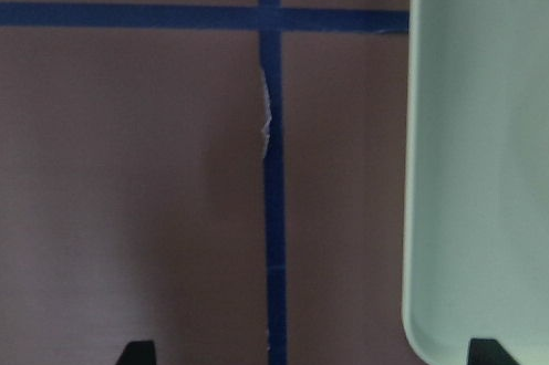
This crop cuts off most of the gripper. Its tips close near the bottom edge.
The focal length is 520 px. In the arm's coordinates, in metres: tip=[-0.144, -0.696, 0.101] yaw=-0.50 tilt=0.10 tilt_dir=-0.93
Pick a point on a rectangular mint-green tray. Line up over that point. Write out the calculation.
Rectangular mint-green tray: at (511, 217)
Where the gripper would land: (283, 258)
Offset right in the image ~ 0.112 m
Offset up in the image ~ 0.017 m
Image right, in the arm's axes = (cos(yaw), sin(yaw)) = (cos(-0.50), sin(-0.50)) = (0.878, -0.479)
Image up, in the arm's axes = (-sin(yaw), cos(yaw)) = (0.479, 0.878)
Move = offset right * image right + offset up * image up = 0.112 * (0.878, -0.479) + 0.017 * (0.479, 0.878) = (0.106, -0.039) m
Goal = tip + move = (-0.144, -0.696) + (0.106, -0.039) = (-0.038, -0.735) m
Distance to move = sqrt(0.106**2 + (-0.039)**2) = 0.113 m
Lined up already (within 0.02 m)? 0.113 >= 0.02, so no
